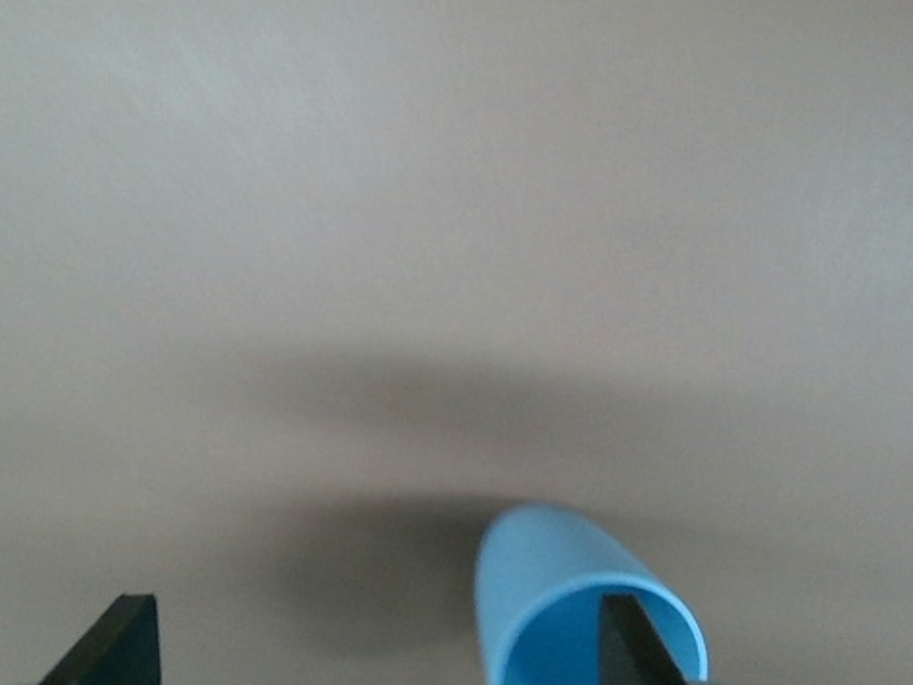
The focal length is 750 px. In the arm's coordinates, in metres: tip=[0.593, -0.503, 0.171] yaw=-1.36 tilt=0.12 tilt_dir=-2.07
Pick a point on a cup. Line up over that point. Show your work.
Cup: pixel (544, 599)
Where the gripper would land: (368, 398)
Offset right in the image ≈ 0.055 m
Offset up in the image ≈ -0.040 m
Image right, in the arm's axes = (cos(yaw), sin(yaw)) = (cos(-1.36), sin(-1.36)) = (0.209, -0.978)
Image up, in the arm's axes = (-sin(yaw), cos(yaw)) = (0.978, 0.209)
Move = offset right * image right + offset up * image up = 0.055 * (0.209, -0.978) + (-0.040) * (0.978, 0.209) = (-0.028, -0.062) m
Goal = tip + move = (0.593, -0.503) + (-0.028, -0.062) = (0.565, -0.565) m
Length of the move = sqrt((-0.028)^2 + (-0.062)^2) = 0.068 m
Already lined up (within 0.02 m)? 0.068 >= 0.02, so no
